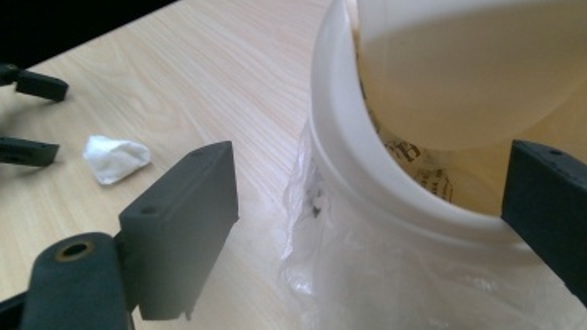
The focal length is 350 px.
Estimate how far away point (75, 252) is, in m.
0.062
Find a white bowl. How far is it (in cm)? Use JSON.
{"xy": [384, 178], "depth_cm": 10.6}
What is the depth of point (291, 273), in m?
0.179
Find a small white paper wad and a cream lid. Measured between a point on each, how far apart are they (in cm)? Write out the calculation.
Small white paper wad: at (115, 159), depth ≈ 27.7 cm
Cream lid: at (512, 34), depth ≈ 10.4 cm
Difference across the image ≈ 23.6 cm
Depth difference = 27.7 − 10.4 = 17.3 cm
Total distance = √(difference across the image² + depth difference²) = √(23.6² + 17.3²) = 29.3 cm
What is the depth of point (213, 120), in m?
0.335
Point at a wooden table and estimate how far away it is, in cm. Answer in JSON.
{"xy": [208, 72], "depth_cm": 38.6}
